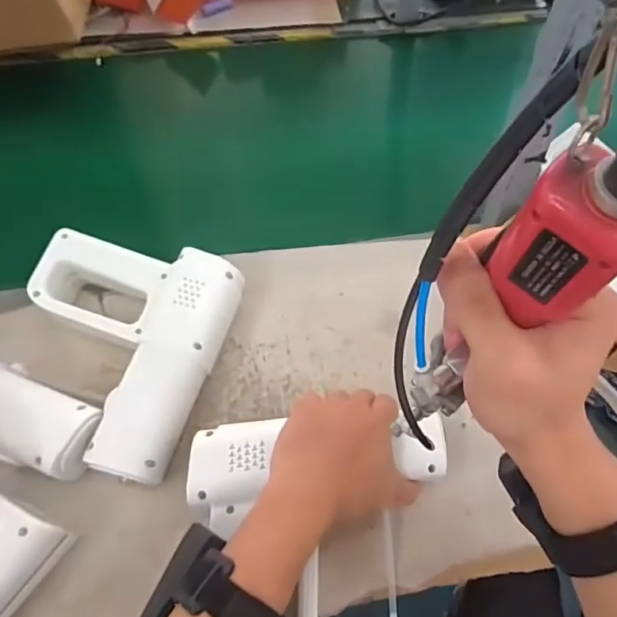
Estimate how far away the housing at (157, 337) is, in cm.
48.4
